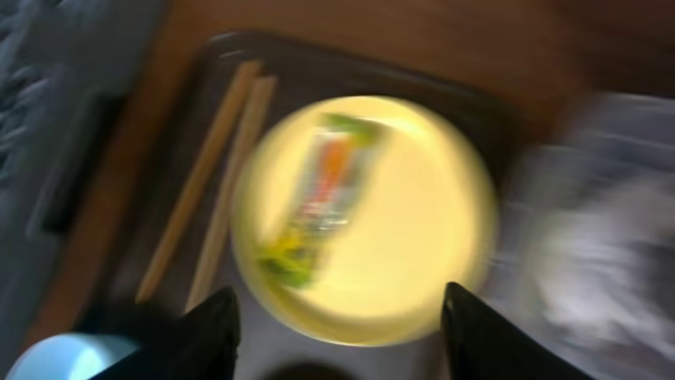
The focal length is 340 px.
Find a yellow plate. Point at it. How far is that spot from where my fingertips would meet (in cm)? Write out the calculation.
Where the fingertips would meet: at (333, 314), depth ≈ 9.5 cm
Yellow plate: at (413, 243), depth ≈ 25.7 cm
Ahead = object depth - fingertip depth = 25.7 - 9.5 = 16.2 cm
Right of the fingertips ≈ 6.0 cm
Down from the fingertips ≈ 0.6 cm
Total distance = √(ahead² + right² + down²) = √(16.2² + 6.0² + 0.6²) = 17.3 cm
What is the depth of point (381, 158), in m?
0.27
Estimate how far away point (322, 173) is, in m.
0.28
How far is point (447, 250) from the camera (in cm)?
24.7
